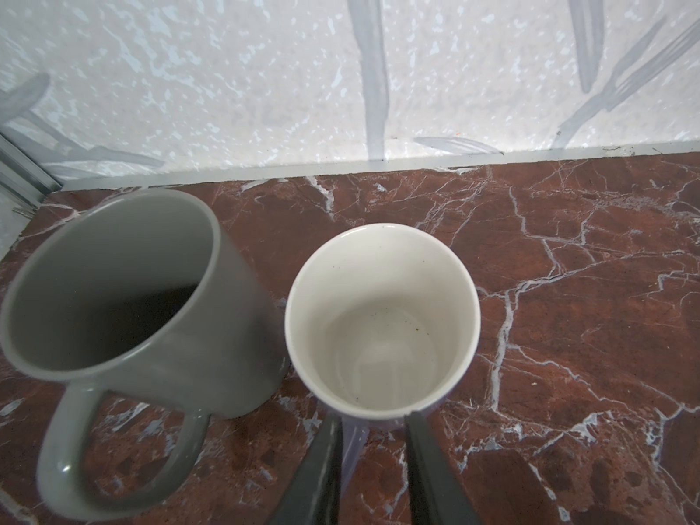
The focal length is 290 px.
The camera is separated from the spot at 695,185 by 24 centimeters.
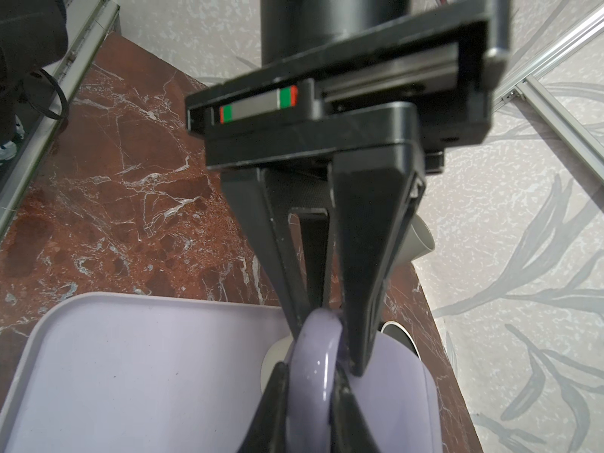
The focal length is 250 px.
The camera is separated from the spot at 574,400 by 44 centimeters.
